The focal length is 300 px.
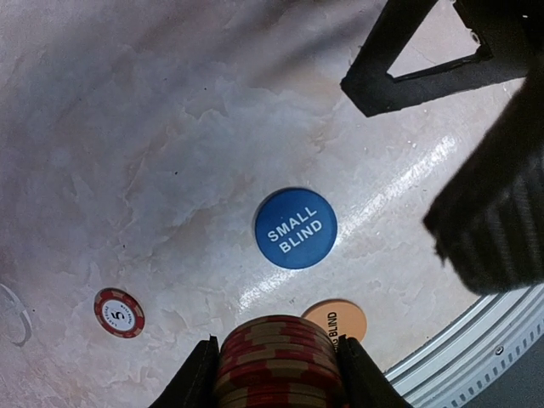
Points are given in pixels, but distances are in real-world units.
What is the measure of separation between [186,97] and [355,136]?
3.90 inches

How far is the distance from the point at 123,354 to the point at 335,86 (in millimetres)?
239

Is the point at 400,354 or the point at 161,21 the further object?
the point at 400,354

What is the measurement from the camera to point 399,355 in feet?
0.663

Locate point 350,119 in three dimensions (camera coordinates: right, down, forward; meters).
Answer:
(0.044, -0.049, 0.164)

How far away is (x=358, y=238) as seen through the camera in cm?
17.9

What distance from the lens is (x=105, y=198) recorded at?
0.167 metres

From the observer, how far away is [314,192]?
171mm

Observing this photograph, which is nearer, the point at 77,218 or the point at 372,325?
the point at 77,218

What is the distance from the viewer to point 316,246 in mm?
177

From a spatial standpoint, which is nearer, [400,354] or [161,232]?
[161,232]

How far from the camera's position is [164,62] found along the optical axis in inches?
6.00

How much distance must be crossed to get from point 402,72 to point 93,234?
0.720 ft

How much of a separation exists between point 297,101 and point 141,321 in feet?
0.576

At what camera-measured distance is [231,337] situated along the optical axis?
3.36 inches

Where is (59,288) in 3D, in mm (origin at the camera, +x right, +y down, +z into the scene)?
(-159, 63, 179)

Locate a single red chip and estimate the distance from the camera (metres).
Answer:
(120, 312), 0.182 metres

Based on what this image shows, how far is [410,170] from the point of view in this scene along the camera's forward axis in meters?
0.172
